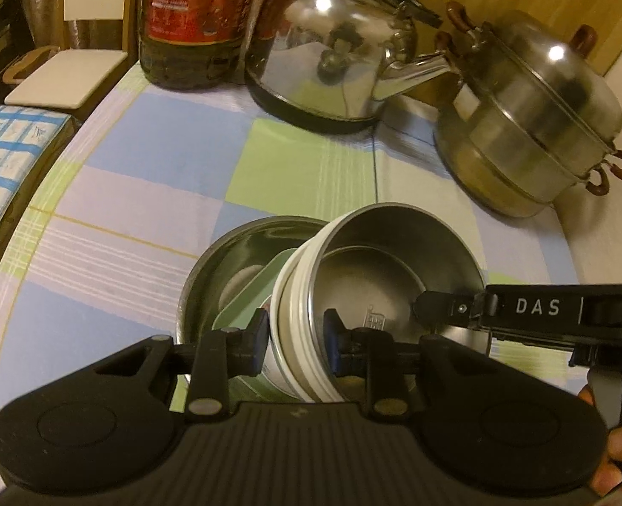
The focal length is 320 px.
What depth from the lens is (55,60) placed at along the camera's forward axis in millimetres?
781

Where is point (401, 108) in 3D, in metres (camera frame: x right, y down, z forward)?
(0.166, -0.259, 0.517)

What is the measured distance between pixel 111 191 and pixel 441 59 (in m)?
0.383

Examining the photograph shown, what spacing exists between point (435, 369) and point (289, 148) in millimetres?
359

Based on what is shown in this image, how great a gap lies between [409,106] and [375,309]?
0.484 m

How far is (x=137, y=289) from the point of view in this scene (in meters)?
0.251

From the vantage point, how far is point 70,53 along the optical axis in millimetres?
825

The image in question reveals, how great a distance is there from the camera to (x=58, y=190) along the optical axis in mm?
261

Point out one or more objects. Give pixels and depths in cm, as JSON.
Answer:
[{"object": "wide bowl", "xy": [238, 246], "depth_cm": 26.7}, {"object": "steel bowl", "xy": [392, 276], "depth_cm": 19.3}, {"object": "green dish", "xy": [243, 306], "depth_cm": 26.9}, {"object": "desk", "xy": [136, 182], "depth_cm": 29.8}]

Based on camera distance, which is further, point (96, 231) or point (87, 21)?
point (87, 21)

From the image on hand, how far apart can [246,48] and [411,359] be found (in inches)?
19.45

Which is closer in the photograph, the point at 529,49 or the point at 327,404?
the point at 327,404

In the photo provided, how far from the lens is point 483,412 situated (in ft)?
0.180

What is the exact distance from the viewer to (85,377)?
60mm

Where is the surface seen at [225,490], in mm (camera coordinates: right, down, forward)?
(-13, 38, 39)

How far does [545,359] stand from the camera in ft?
1.140

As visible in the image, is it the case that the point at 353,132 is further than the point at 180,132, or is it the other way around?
the point at 353,132

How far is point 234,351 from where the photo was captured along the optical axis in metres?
0.095
